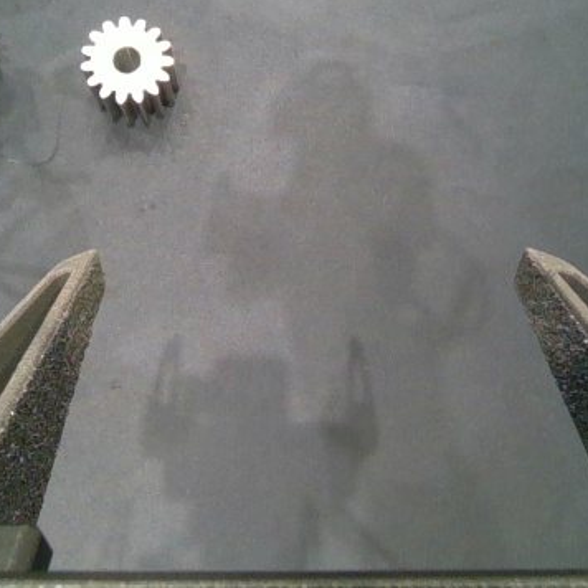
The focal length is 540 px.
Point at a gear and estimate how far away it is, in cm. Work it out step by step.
Location: (129, 66)
Edge pixels: (92, 92), (171, 46)
Size in the image = sqrt((171 - 92)^2 + (92 - 46)^2) = 91 px
True size: about 5.0 cm
Depth = focal length * true size / size in the image = 540 * 5.0 / 91 = 29.7 cm
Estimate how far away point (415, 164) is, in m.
0.322
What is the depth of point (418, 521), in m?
0.301
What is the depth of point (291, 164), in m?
0.318
